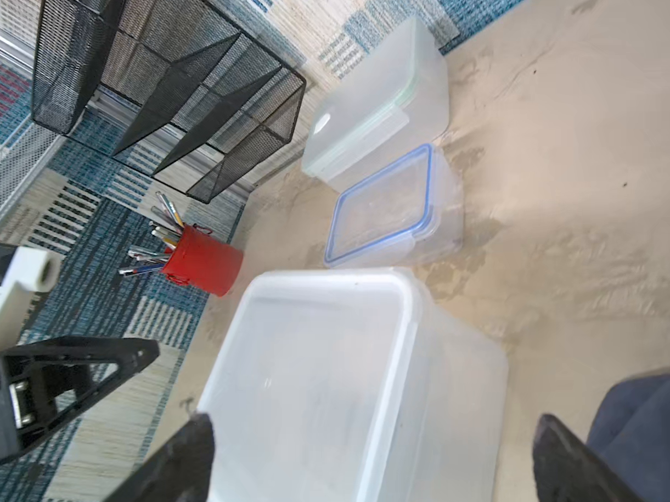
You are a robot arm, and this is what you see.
Is the separation between the translucent rectangular plastic tub at [375, 443] and the tool tip below 10 centimetres? (Y/N)
Y.
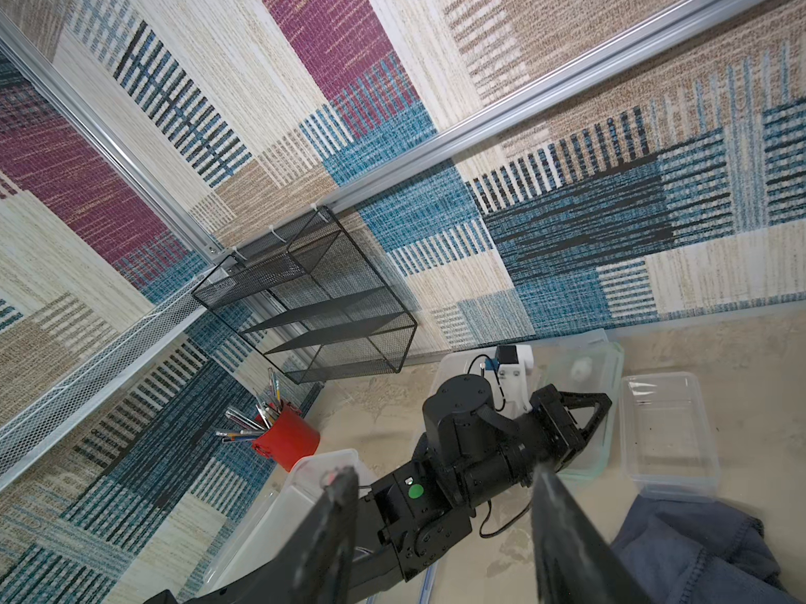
Is the separation between the grey-blue cloth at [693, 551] and the tool tip below 30 centimetres? (Y/N)
N.
